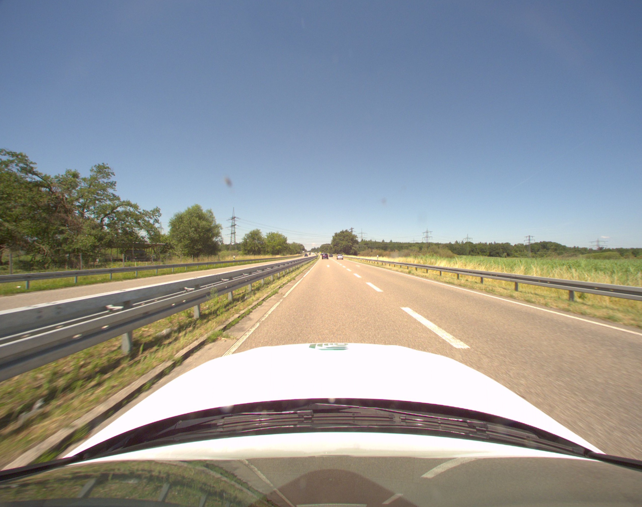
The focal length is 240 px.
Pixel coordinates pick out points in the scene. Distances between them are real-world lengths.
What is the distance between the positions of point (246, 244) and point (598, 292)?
79.1 m

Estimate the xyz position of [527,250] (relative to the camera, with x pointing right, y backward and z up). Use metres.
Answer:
(39.78, -47.29, 0.25)

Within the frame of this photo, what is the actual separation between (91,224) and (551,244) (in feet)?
238

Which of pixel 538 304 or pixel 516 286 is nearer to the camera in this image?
pixel 538 304

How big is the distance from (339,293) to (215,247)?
45.4 metres

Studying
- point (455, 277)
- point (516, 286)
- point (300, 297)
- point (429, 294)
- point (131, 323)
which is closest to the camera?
point (131, 323)

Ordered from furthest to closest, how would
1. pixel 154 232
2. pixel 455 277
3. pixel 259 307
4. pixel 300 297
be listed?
pixel 154 232 > pixel 455 277 > pixel 300 297 > pixel 259 307

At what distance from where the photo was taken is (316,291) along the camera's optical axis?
9667 mm

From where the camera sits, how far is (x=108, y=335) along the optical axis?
2995mm

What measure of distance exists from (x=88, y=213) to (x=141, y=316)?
46.6 meters

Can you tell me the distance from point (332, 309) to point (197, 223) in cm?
4339

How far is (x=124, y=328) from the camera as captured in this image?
326 centimetres

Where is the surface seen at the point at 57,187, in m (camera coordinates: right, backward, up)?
(-33.09, -29.62, 7.89)

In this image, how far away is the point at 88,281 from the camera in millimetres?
13679

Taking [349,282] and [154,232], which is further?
[154,232]

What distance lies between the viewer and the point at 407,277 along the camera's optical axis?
49.9 feet

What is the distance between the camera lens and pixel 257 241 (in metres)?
77.7

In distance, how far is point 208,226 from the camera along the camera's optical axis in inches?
1759

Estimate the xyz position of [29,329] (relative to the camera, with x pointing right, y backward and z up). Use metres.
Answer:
(-3.38, -2.74, -0.87)

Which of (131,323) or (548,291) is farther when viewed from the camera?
(548,291)

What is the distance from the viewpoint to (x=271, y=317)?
592cm

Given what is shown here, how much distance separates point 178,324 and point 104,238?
3411cm

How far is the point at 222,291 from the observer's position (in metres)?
6.31
